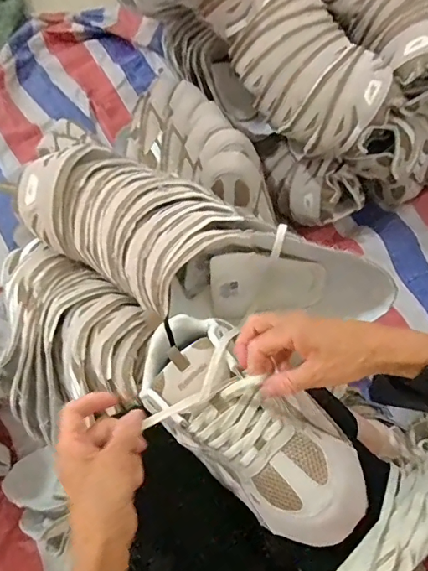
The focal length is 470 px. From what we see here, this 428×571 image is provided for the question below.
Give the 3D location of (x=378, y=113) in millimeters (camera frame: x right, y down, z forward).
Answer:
(238, -245, 720)

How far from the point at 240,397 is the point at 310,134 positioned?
1.583 ft

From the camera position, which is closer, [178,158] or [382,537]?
[382,537]

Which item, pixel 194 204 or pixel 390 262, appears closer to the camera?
pixel 194 204

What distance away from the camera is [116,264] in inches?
22.66

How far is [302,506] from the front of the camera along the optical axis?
0.367m

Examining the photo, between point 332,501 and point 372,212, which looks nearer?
point 332,501

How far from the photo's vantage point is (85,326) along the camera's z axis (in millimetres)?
557

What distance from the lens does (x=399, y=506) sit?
0.379 m

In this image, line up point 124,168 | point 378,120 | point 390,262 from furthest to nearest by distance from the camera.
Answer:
point 390,262, point 378,120, point 124,168

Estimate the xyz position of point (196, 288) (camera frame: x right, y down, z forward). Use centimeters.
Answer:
(-2.2, 0.6, 58.9)

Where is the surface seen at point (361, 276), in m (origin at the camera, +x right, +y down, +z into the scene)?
(0.162, -0.009, 0.524)

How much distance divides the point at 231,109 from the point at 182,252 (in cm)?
55.9

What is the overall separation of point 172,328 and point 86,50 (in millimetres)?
1014

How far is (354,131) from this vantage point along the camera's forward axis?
0.737 metres

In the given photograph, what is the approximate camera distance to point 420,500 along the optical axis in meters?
0.375

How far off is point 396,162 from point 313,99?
194 mm

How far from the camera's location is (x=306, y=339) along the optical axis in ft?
1.211

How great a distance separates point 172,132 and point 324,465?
26.00 inches

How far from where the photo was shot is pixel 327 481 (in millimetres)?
371

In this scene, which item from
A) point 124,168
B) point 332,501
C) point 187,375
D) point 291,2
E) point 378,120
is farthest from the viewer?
point 291,2

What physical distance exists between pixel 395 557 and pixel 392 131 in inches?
26.35

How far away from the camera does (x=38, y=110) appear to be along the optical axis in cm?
118.0
